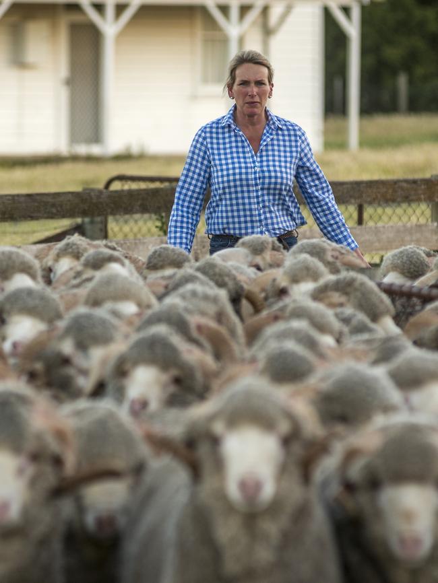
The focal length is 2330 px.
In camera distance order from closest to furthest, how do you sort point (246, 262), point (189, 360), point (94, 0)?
point (189, 360)
point (246, 262)
point (94, 0)

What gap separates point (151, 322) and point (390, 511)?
299 centimetres

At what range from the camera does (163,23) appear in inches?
2060

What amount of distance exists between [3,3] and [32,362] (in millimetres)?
37998

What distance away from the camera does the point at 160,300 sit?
1103 centimetres

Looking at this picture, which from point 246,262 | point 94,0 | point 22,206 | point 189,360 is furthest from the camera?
point 94,0

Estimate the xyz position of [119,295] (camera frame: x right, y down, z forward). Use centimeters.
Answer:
(-44, 2, 1038)

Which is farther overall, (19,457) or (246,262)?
(246,262)

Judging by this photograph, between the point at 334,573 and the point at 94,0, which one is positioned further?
the point at 94,0

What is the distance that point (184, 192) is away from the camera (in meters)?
15.5

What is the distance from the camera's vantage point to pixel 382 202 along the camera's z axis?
69.6ft

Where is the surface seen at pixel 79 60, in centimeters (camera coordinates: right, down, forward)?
(-314, -519, 5231)

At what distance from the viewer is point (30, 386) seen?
343 inches

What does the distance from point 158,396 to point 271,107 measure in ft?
149

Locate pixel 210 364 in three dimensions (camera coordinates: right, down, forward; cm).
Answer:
(-3, 27, 845)

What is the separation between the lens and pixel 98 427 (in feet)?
23.1

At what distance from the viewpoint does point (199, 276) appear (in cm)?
1120

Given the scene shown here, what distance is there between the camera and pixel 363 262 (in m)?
13.8

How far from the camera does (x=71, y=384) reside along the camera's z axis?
28.8ft

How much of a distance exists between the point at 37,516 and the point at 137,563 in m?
0.50

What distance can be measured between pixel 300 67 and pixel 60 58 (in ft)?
20.1

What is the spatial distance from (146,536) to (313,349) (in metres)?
1.91

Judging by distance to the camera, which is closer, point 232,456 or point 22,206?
point 232,456
